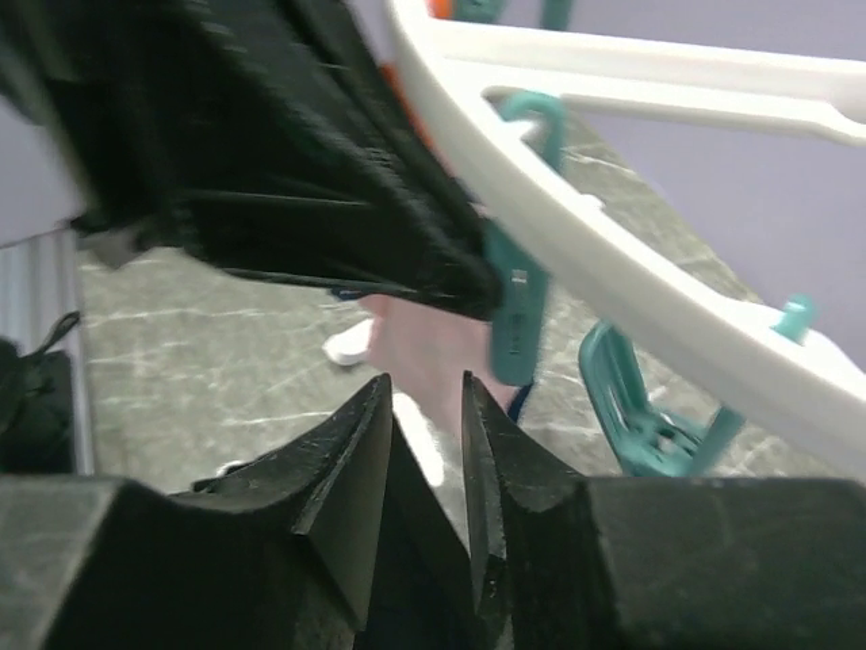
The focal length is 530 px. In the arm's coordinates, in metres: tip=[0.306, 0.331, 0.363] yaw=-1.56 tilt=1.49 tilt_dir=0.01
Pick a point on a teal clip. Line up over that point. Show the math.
Teal clip: at (518, 318)
Where the gripper would land: (446, 589)
Gap right in the picture ≈ 0.024 m
Gap up in the picture ≈ 0.004 m
Picture right, in the arm's axes = (cos(yaw), sin(yaw)) = (cos(-1.56), sin(-1.56)) = (0.011, -1.000)
Picture up, in the arm's axes = (-sin(yaw), cos(yaw)) = (1.000, 0.011)
Move = gap right × picture right + gap up × picture up = 0.024 × (0.011, -1.000) + 0.004 × (1.000, 0.011) = (0.004, -0.024) m
Goal = tip + move = (0.306, 0.331) + (0.004, -0.024) = (0.310, 0.307) m
Length of the move = √(0.004² + (-0.024)²) = 0.024 m
Lined up to begin with (within 0.02 m)? 0.024 ≥ 0.02, so no
